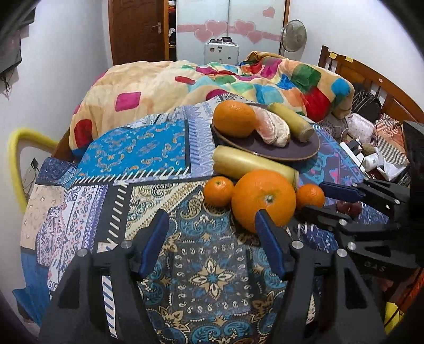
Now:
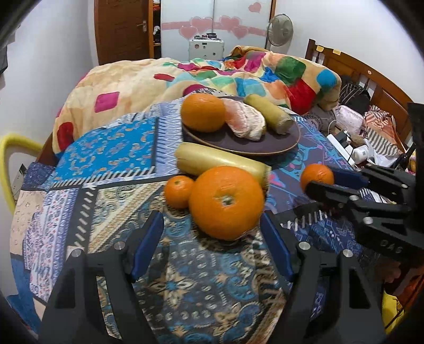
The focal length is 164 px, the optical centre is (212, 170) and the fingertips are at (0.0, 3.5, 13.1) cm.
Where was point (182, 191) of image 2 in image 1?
[223, 190]
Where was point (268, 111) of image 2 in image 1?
[292, 120]
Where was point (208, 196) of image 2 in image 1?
[252, 195]
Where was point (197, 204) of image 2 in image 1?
[241, 202]
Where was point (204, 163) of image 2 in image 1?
[241, 166]
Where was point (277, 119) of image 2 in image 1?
[300, 128]
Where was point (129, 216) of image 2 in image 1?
[168, 213]
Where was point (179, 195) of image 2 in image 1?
[220, 194]
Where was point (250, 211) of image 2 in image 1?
[287, 209]
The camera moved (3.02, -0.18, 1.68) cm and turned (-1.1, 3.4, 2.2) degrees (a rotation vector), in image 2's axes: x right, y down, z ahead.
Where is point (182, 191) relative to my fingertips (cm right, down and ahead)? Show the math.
In image 1: (223, 190)
Lens distortion: small
With the camera's turn undone = (223, 190) rotated by (1.1, -3.4, -2.2) degrees = (214, 187)
Disparity in x = 214 - 182 = 32 px
Pixels from centre = 214 - 212 = 2 px
Depth = (focal length * move right - pixels from centre * move ahead) / disparity = (164 * 3.02 - 2 * 1.68) / 32 = (495.28 - 3.36) / 32 = 491.92 / 32 = 15.4 cm
Right of the camera = (x - centre x) * depth / focal length = (182 - 212) * 15.4 / 164 = -2.8 cm
Down from the camera = (y - centre y) * depth / focal length = (191 - 170) * 15.4 / 164 = 2.0 cm
From the fingertips = (right, down, depth) - fingertips = (-2.8, 2.0, 15.4) - (0.0, 3.5, 13.1) = (-2.8, -1.5, 2.3) cm
Is that point where the fingertips would close? no
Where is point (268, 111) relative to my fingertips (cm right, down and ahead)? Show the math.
In image 1: (292, 120)
Lens distortion: too large to triangulate
Estimated depth ≈ 24.6 cm
Right of the camera ≈ 9.2 cm
Down from the camera ≈ -9.7 cm
From the fingertips = (right, down, depth) - fingertips = (9.2, -9.7, 24.6) - (0.0, 3.5, 13.1) = (9.2, -13.2, 11.5) cm
Is that point where the fingertips would close? no
